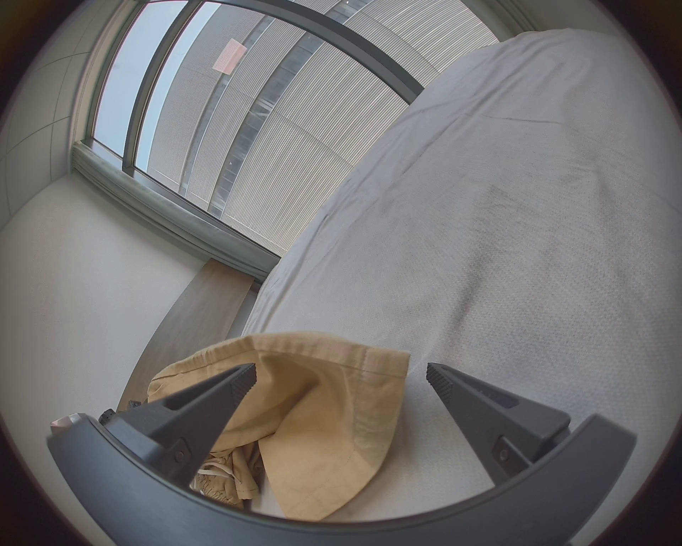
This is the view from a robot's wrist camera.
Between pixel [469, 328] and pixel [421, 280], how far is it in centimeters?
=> 6.4
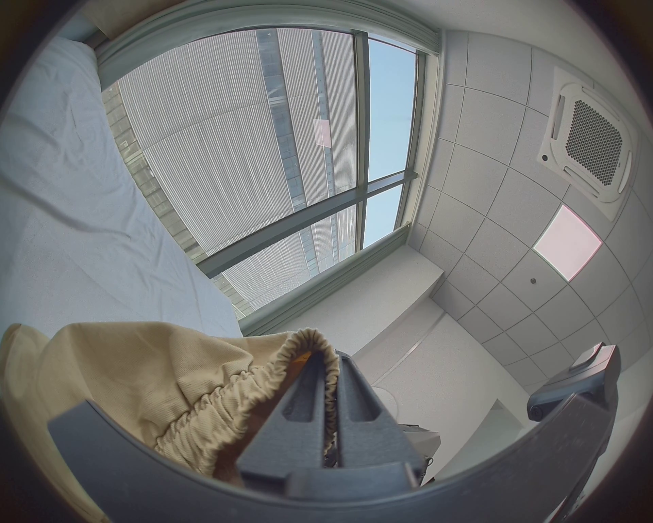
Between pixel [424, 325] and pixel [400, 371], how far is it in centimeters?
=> 84.0
